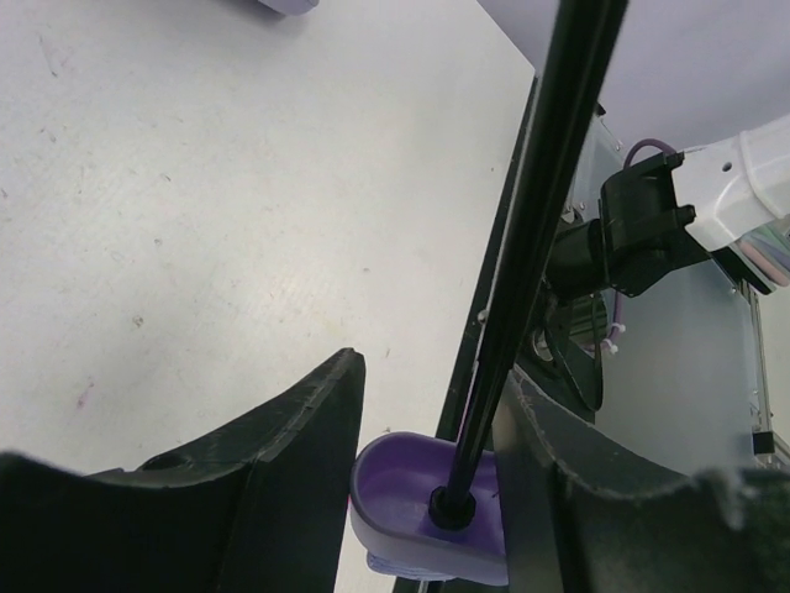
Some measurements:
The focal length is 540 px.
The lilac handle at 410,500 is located 0.037 m from the end effector's fingertips.
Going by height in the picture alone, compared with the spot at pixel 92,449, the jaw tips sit higher.
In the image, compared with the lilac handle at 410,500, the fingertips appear higher.
